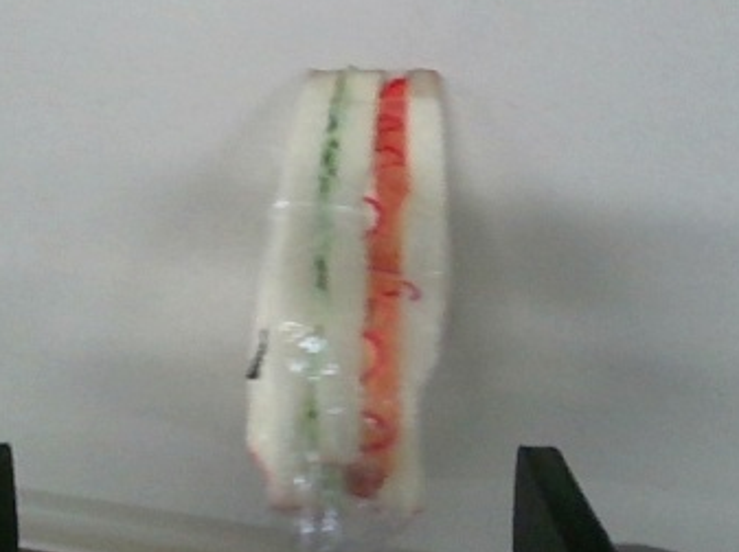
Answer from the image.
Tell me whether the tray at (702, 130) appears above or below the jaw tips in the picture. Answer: The tray at (702, 130) appears above the jaw tips in the picture.
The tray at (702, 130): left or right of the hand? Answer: Should be right.
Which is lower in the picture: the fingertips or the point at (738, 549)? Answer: In the picture, the point at (738, 549) appears lower than the fingertips.
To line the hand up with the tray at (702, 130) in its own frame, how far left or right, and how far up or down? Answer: Move the gripper 5.7 in right and 1.9 in up.
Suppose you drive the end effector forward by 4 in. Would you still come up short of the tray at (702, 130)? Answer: yes
